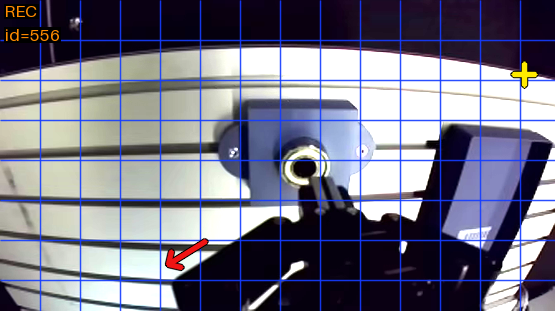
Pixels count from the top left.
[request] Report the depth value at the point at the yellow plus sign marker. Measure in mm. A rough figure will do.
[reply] 220 mm
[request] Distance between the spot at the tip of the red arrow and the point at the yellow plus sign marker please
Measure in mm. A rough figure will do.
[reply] 396 mm
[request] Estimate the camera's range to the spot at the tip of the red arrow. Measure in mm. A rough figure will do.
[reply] 290 mm
